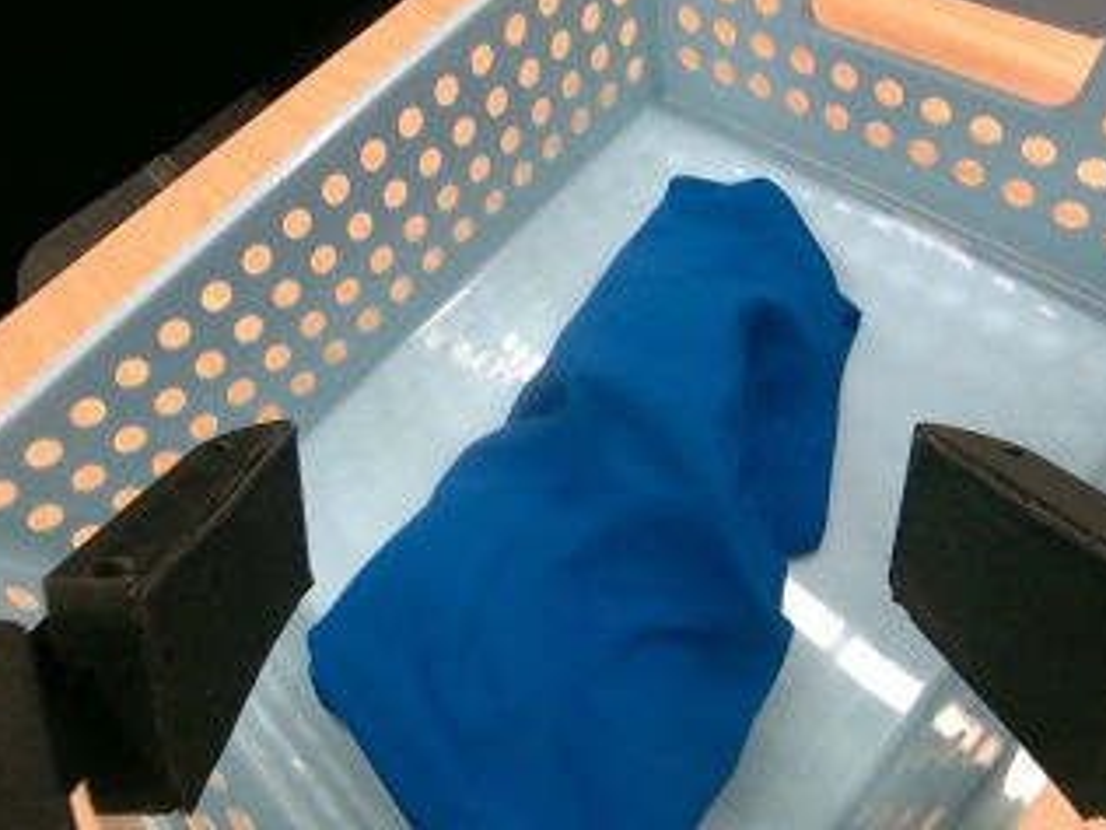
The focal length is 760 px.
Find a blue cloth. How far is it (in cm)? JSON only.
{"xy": [551, 639], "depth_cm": 17.6}
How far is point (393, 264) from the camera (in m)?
0.25
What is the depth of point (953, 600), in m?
0.09
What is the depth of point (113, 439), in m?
0.21
